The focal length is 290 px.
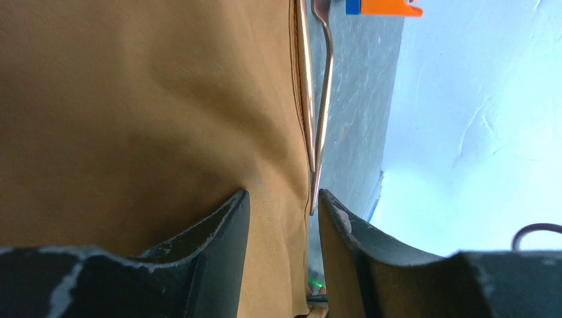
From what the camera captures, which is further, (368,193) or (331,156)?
(368,193)

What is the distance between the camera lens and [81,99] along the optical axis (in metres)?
0.07

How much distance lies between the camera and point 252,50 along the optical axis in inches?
4.74

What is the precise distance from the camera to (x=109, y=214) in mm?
83

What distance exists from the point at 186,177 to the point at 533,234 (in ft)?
2.31

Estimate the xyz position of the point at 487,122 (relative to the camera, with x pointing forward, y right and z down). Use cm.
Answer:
(49.1, 34.9, -6.4)

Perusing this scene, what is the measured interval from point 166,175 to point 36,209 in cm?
3.7

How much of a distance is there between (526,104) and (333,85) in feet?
1.35

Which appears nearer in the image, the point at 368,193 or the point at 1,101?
the point at 1,101

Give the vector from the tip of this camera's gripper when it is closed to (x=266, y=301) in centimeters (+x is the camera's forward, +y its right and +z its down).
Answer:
(5.0, -1.2, 8.0)

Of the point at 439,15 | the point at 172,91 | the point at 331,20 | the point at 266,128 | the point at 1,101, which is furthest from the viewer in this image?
the point at 439,15

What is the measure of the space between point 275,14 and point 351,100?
0.16 meters

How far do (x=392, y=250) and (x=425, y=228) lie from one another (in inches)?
27.54

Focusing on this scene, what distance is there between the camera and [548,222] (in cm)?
53.0

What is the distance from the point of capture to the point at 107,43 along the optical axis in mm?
71

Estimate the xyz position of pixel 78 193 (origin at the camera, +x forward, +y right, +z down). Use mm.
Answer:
(74, -54, 9)

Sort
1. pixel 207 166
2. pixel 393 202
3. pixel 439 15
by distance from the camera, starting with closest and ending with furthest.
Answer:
1. pixel 207 166
2. pixel 439 15
3. pixel 393 202

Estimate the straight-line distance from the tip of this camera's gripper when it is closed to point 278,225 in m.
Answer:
0.04

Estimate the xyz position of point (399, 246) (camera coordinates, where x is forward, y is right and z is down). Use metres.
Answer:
(0.077, 0.031, 0.023)

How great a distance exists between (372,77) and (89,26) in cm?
31.1

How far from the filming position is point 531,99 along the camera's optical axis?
44.2 cm

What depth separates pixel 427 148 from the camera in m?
0.57

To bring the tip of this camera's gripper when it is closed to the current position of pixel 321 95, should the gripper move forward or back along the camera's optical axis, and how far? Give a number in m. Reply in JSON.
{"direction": "forward", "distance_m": 0.054}

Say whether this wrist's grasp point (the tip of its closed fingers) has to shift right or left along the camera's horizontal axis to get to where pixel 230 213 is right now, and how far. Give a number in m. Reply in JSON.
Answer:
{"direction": "left", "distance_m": 0.018}

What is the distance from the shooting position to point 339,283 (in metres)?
0.09

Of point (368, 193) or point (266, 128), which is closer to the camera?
point (266, 128)

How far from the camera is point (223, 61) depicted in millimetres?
105
